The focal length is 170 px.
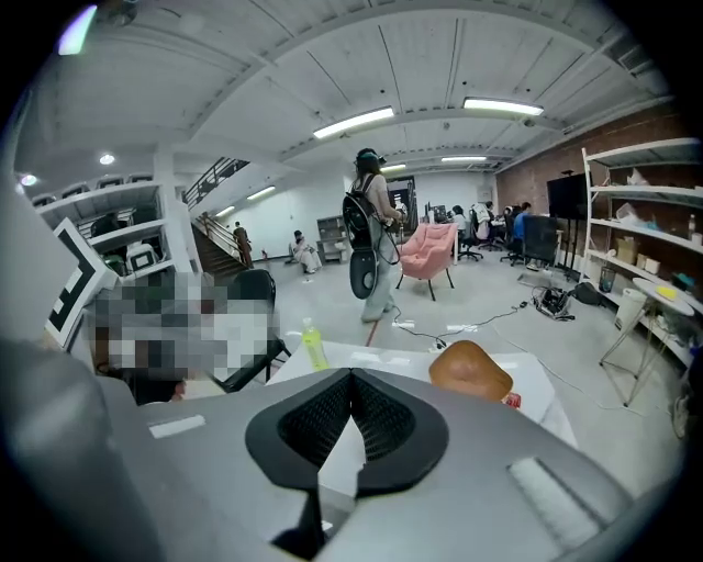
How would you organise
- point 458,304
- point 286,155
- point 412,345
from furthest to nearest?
point 286,155, point 458,304, point 412,345

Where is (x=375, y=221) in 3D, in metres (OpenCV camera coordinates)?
(0.189, -0.524, 1.280)

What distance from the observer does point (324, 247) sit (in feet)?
15.201

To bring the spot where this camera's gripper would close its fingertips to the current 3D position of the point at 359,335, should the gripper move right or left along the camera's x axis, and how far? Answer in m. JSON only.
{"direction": "right", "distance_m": 0.079}

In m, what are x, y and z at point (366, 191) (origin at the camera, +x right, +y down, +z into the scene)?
(0.115, -0.747, 1.205)

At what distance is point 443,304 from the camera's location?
1.691 meters

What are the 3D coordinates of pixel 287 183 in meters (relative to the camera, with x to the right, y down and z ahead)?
(-1.959, -3.113, 4.400)

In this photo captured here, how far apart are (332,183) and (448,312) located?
13.757 ft

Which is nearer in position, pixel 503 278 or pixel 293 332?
pixel 293 332

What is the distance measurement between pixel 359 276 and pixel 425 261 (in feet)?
2.717

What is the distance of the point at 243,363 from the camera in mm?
660

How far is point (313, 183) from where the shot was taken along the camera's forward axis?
4179 millimetres

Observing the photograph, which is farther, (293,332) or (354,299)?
(354,299)

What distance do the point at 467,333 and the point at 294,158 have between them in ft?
14.046

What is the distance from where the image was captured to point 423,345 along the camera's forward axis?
1194 millimetres

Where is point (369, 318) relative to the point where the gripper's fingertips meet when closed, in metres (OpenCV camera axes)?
(0.185, 0.275, 1.524)

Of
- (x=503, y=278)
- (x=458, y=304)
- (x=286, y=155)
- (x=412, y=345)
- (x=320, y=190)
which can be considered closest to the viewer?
(x=412, y=345)

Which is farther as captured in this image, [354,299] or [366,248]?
[354,299]

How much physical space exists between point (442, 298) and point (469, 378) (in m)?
1.594

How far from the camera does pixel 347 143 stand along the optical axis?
3.036 metres

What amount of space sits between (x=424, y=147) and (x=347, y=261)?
373.2cm

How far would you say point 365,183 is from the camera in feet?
3.923

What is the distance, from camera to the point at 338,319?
1.765m

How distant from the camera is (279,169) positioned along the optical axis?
3757 mm

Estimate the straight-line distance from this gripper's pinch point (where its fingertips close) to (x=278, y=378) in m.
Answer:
0.609

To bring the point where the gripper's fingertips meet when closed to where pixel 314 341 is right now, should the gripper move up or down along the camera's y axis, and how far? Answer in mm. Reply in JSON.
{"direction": "down", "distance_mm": 132}

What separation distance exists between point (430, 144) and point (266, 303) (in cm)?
499.2
